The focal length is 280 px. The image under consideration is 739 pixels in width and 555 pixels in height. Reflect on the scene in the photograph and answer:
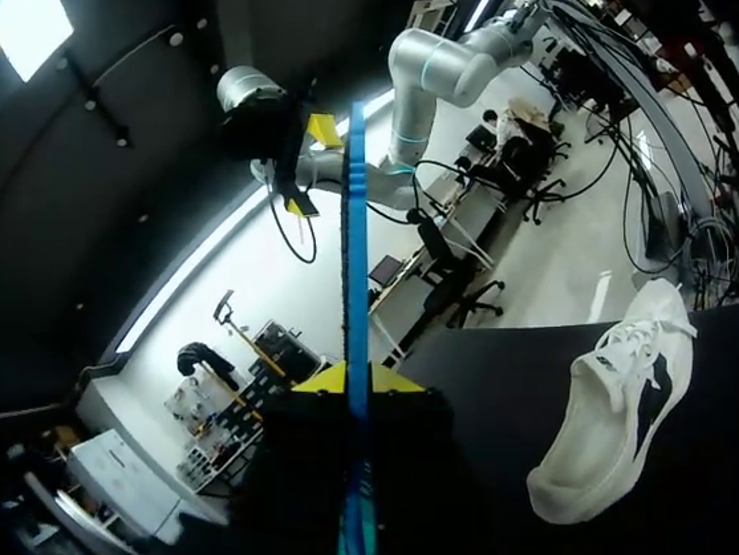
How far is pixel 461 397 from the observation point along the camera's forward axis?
0.512m

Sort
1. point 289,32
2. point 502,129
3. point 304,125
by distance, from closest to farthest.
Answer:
1. point 304,125
2. point 289,32
3. point 502,129

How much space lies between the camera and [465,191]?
10.487ft

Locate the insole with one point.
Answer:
(356, 256)

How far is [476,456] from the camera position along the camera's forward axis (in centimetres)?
34.3

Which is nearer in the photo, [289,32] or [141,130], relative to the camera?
[141,130]

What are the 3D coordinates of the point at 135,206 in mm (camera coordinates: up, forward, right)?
(775, 2279, -2646)

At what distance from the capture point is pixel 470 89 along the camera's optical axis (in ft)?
1.256

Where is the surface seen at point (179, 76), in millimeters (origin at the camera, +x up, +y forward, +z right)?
(1849, 1625, -1739)

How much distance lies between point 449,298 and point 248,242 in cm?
230.7

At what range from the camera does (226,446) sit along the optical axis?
251.6cm

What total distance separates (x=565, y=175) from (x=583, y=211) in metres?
1.057

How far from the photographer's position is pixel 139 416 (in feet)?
8.017

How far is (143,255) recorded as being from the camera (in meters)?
2.584

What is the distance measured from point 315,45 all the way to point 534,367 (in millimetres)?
3983

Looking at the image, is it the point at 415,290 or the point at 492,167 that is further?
the point at 415,290

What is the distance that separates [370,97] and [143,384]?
15.942 ft

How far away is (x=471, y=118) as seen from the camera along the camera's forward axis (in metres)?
3.859
